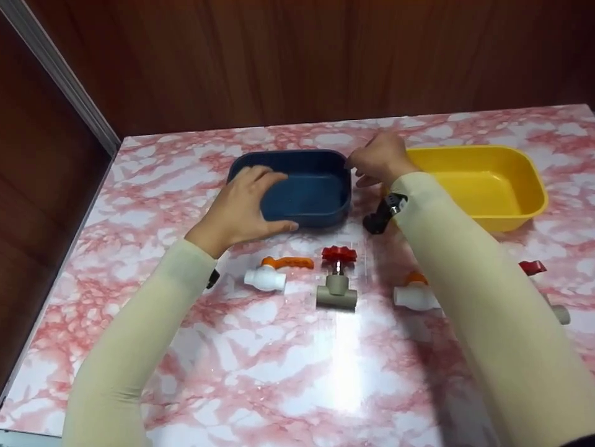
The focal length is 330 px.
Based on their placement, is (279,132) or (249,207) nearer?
(249,207)

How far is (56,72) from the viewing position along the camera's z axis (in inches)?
26.48

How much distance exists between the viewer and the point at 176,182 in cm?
75.0

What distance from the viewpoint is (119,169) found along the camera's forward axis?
79.0 centimetres

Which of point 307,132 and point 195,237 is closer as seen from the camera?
point 195,237

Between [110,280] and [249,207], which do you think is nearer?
[249,207]

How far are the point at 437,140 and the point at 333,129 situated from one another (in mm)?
227

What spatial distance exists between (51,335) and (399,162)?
2.235 feet

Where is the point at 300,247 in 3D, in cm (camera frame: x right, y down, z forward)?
(0.5, 4.6, 63.1)

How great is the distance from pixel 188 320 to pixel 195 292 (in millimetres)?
173

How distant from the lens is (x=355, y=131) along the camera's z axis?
2.613ft

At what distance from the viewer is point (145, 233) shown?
2.213ft

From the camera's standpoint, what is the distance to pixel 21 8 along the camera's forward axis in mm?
576

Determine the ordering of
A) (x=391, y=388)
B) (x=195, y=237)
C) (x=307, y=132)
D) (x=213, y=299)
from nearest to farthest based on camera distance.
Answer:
(x=195, y=237) → (x=391, y=388) → (x=213, y=299) → (x=307, y=132)

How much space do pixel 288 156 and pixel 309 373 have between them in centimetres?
42.2

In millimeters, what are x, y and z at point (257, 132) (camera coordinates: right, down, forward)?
(-103, -229, 819)

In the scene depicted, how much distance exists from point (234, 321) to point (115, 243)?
33.1 cm

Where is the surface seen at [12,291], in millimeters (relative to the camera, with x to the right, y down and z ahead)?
(-574, 137, 592)

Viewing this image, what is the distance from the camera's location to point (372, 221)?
49.2cm

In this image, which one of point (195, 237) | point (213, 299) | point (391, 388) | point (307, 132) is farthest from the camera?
point (307, 132)

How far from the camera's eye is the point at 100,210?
725 millimetres

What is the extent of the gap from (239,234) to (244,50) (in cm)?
44.0

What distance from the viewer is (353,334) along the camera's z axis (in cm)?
53.9
